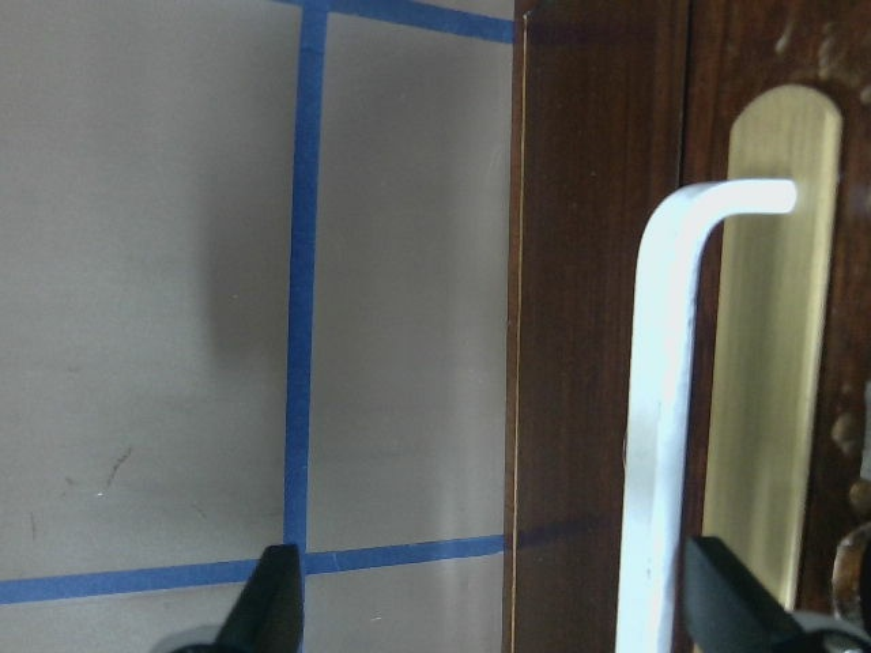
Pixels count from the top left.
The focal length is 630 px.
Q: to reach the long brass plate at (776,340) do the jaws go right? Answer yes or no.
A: yes
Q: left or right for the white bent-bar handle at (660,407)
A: right
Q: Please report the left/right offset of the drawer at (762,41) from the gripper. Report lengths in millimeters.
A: right by 65 millimeters
